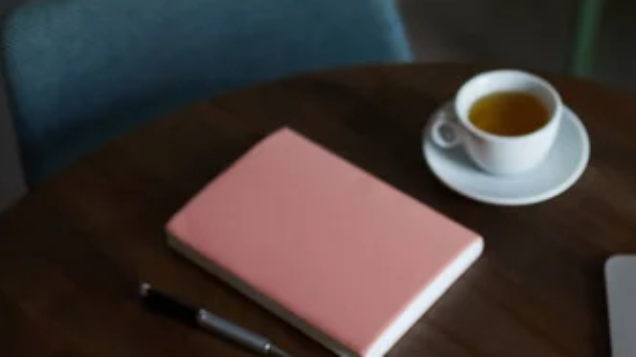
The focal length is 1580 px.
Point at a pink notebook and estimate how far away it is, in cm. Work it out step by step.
Pixel: (323, 244)
Endpoints: (194, 198), (445, 289)
Size in pixels = √((445 - 194)² + (289 - 198)²) = 267 px
True size ≈ 19.8 cm
Depth = focal length × true size / size in pixels = 1580 × 19.8 / 267 = 117.2 cm
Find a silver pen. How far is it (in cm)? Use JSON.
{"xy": [211, 323], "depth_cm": 113.8}
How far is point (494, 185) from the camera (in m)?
1.24
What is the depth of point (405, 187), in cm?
124.1
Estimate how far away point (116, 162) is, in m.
1.26
